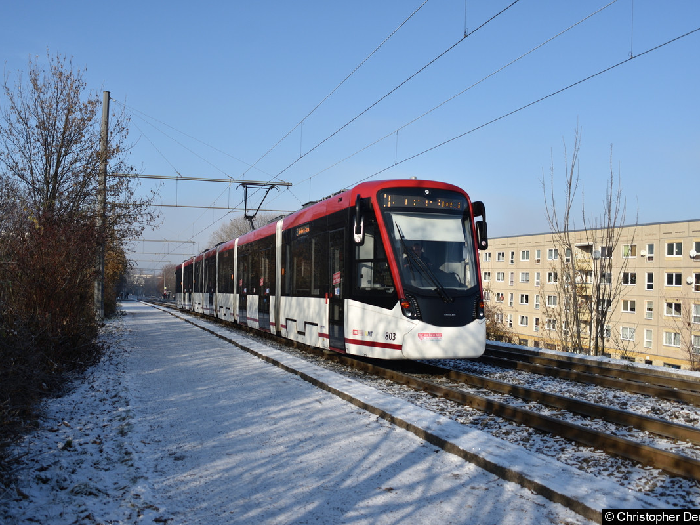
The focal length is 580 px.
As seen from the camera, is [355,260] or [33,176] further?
[33,176]

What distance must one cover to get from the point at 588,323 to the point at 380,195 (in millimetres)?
11240

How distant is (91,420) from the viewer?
22.6 ft

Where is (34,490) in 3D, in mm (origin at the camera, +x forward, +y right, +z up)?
(4407, -2427, -1754)

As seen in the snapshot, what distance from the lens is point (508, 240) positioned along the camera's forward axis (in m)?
65.0

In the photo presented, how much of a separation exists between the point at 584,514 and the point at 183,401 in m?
5.76

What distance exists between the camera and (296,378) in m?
10.1

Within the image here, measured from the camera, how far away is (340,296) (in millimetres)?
11663

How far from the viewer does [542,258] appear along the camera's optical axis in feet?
197

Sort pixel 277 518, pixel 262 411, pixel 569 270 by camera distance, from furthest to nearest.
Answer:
pixel 569 270
pixel 262 411
pixel 277 518

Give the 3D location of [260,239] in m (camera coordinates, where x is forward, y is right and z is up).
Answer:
(19.00, -2.93, 0.76)

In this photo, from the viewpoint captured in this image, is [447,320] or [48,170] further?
[48,170]

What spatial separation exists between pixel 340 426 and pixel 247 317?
540 inches

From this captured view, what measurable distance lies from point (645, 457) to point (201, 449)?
429cm

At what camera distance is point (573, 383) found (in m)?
10.0

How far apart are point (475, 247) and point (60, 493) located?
8.37 meters

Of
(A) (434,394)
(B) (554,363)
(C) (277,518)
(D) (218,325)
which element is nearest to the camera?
(C) (277,518)

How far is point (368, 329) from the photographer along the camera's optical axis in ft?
35.2

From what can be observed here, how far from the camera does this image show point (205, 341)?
55.1ft

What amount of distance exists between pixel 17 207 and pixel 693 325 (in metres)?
46.6

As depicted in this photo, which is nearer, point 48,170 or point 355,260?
point 355,260

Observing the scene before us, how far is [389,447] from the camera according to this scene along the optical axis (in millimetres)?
5888

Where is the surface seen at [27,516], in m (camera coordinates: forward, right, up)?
(3.94, -2.22, -1.75)
